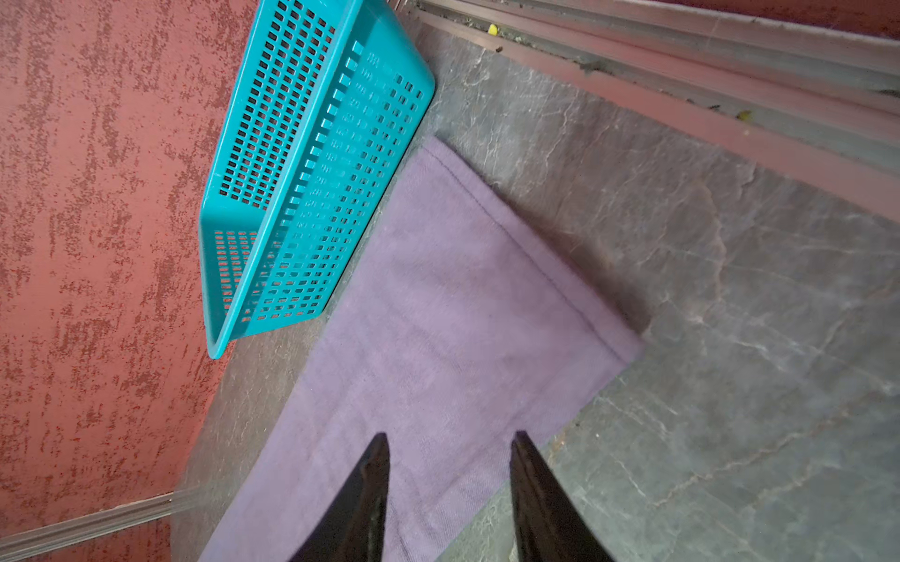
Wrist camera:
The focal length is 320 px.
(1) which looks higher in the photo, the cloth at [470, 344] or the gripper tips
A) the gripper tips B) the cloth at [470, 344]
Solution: B
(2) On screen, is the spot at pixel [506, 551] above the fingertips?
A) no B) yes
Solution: A
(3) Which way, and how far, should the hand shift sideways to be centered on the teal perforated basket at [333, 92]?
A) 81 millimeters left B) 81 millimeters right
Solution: A
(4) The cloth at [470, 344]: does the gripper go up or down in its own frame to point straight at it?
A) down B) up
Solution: A
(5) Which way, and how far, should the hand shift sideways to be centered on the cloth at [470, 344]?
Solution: 17 millimeters right
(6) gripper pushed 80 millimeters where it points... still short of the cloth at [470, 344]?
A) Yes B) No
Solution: A
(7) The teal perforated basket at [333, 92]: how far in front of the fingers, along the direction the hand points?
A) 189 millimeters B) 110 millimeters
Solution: A
